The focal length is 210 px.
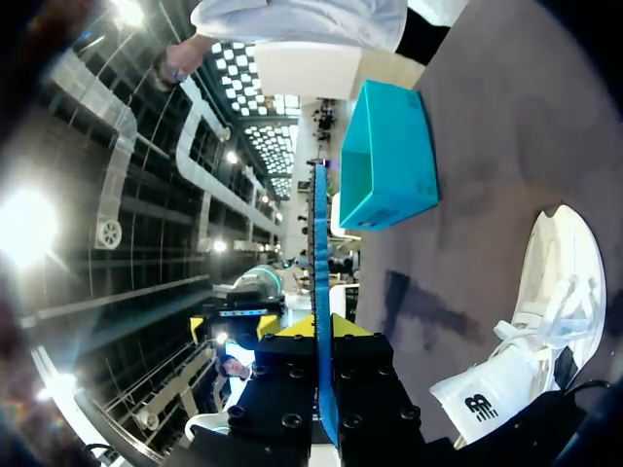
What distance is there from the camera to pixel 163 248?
420.8 cm

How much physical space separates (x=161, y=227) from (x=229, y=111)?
482.2cm

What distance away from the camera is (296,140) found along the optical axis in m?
7.006

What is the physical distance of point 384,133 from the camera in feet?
1.125

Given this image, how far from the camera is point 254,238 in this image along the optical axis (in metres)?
7.937

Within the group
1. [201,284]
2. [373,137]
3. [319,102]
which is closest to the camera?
[373,137]

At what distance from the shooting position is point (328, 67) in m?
3.955

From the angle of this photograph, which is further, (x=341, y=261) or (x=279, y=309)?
(x=341, y=261)

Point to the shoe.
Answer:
[560, 282]

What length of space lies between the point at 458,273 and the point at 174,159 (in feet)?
19.435

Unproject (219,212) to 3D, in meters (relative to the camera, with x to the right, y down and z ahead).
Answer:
(-3.763, -0.946, 6.581)

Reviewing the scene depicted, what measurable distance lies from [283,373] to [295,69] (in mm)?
6073

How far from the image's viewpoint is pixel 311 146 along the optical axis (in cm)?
702.9

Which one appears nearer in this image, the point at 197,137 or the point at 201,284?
the point at 197,137

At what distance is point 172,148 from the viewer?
12.391 feet

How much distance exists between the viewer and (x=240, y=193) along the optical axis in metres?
7.460

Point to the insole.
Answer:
(318, 253)

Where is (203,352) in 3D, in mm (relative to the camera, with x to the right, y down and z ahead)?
(-4142, 3888, 5311)

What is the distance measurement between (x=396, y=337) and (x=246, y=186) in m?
8.165
